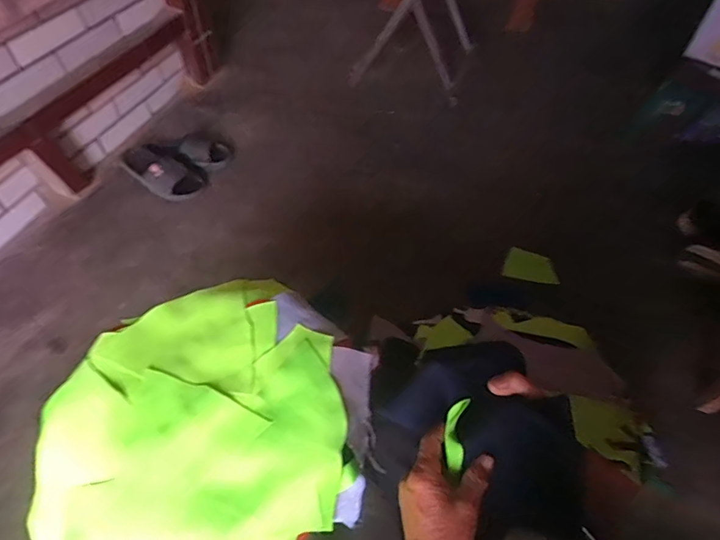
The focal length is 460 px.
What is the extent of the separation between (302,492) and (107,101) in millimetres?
1471

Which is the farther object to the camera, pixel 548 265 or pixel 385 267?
pixel 385 267

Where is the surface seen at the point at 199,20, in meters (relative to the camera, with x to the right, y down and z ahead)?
(-0.599, -0.929, 1.727)

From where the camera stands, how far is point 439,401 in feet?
1.646

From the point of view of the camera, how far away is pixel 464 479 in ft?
1.335

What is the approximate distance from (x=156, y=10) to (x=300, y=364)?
155.7 cm

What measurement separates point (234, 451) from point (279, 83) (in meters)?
1.679

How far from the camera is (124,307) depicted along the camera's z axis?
3.728 feet

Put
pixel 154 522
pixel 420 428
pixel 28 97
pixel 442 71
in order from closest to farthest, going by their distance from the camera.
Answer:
pixel 154 522, pixel 420 428, pixel 28 97, pixel 442 71

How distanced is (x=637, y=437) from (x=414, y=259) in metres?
0.810

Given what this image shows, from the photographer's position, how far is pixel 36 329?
106.3 centimetres

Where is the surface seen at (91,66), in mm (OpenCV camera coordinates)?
(-796, -602, 1372)

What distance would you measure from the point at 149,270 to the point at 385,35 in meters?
1.503

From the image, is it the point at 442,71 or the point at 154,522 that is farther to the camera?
the point at 442,71

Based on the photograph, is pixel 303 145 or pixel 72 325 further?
pixel 303 145

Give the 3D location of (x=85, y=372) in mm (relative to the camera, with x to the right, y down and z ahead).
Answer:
(-310, 116, 523)

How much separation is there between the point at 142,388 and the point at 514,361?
0.402m

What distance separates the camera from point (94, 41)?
1356 millimetres

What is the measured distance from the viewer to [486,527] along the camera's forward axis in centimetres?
45.0

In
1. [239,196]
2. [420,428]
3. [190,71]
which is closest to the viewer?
[420,428]

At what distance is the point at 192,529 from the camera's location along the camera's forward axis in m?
0.439

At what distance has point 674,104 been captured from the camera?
137.2cm

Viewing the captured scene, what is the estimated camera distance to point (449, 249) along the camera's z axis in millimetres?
1502
